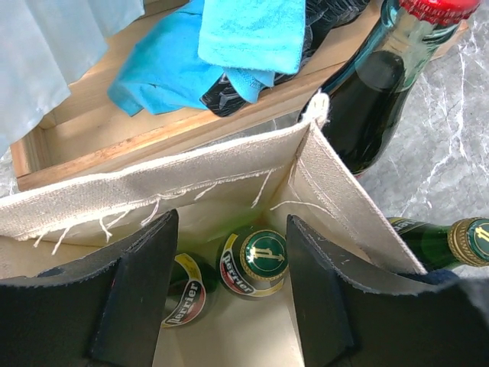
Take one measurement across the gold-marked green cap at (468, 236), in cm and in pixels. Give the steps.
Real size ≈ 2.7 cm
Edges: (468, 219), (468, 264)
Apparent size = 264 - 219 = 45 px
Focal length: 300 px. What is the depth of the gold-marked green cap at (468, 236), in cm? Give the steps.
Distance = focal length × real size / apparent size = 300 × 2.7 / 45 = 18.0 cm
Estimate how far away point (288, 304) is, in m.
0.328
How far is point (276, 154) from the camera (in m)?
0.114
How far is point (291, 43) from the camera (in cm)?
16.4
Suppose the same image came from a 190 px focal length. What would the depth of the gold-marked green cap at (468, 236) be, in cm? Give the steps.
Distance = focal length × real size / apparent size = 190 × 2.7 / 45 = 11.4 cm
